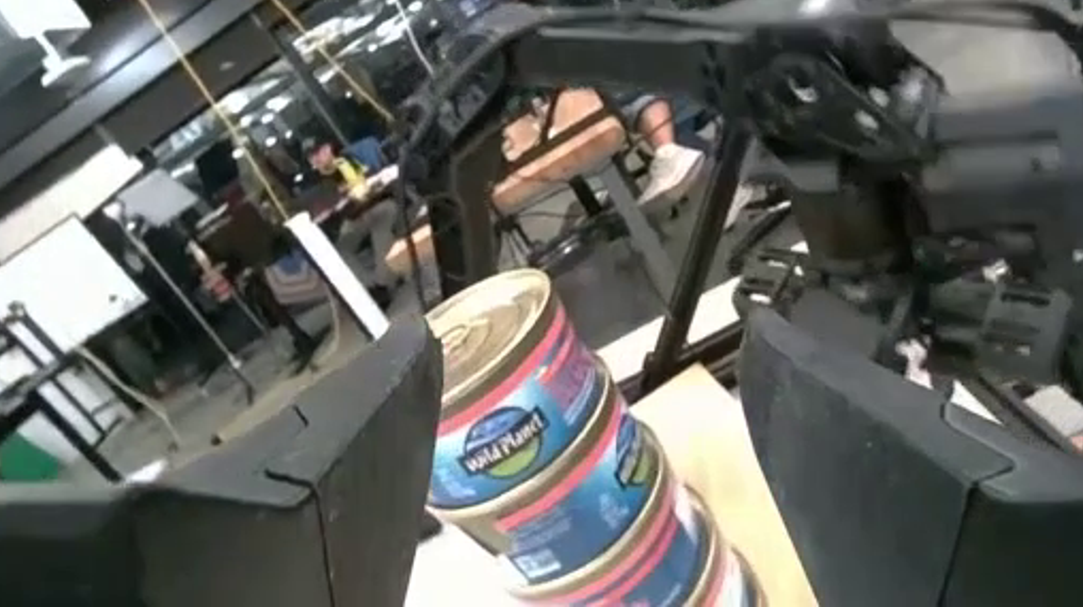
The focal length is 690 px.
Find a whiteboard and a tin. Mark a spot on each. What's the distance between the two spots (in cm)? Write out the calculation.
Whiteboard: at (60, 277), depth ~ 421.3 cm
Tin: at (525, 384), depth ~ 16.6 cm
Difference in the image plane ~ 286.4 cm
Depth difference = 421.3 - 16.6 = 404.7 cm
Distance = sqrt(difference in the image plane**2 + depth difference**2) = sqrt(286.4**2 + 404.7**2) = 495.8 cm
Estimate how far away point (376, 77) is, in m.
4.536
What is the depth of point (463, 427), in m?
0.165
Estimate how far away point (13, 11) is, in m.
3.742
